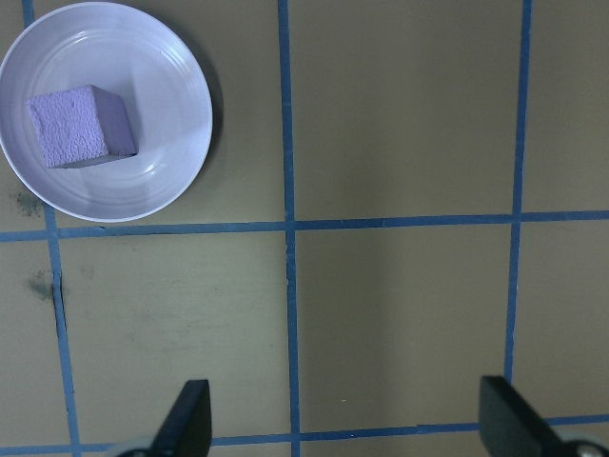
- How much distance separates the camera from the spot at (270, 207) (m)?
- Maybe 0.453 metres.
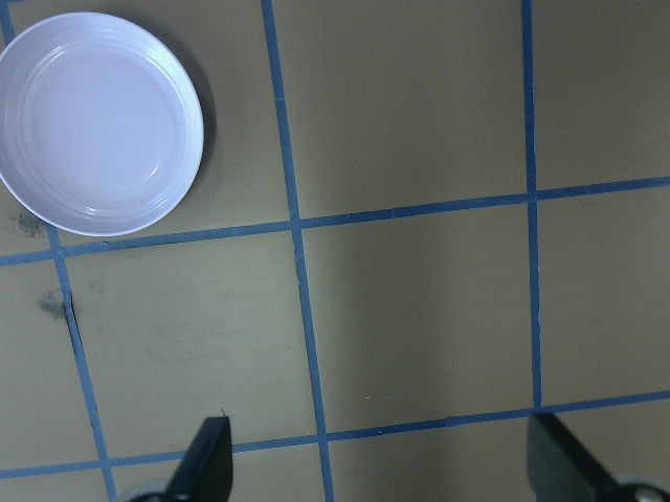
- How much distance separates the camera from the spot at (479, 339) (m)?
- Maybe 0.517 metres.
